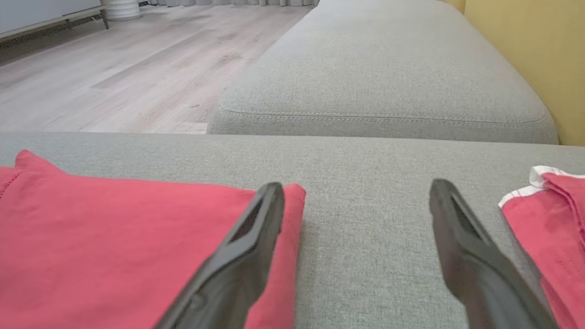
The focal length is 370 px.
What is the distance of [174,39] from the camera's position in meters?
2.502

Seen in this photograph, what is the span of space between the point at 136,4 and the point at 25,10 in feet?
3.480

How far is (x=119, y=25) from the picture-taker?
302.4 cm

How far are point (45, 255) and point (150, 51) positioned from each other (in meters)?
2.266

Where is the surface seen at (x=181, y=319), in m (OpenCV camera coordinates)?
(-0.020, 0.028, 0.070)

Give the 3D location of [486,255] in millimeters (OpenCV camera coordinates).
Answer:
(41, 19, 71)

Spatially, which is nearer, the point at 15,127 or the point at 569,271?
the point at 569,271

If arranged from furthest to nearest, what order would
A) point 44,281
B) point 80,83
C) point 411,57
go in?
point 80,83, point 411,57, point 44,281

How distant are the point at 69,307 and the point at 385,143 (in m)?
0.294

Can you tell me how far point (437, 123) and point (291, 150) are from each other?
9.84 inches

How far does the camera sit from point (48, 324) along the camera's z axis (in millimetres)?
180

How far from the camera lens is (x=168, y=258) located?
0.636ft

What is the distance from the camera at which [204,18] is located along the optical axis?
3.082 metres

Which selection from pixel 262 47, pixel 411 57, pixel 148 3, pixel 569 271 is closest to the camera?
pixel 569 271

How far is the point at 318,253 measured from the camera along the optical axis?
0.765 feet

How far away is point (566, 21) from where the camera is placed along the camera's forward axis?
523mm

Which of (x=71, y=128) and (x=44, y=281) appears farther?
(x=71, y=128)

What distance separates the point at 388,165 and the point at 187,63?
73.27 inches

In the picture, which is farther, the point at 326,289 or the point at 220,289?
the point at 326,289

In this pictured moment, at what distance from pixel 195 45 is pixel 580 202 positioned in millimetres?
2395

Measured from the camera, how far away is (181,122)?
53.77 inches

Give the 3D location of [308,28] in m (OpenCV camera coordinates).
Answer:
(0.041, -0.335, 0.900)

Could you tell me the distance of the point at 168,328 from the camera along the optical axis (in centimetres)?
6.8
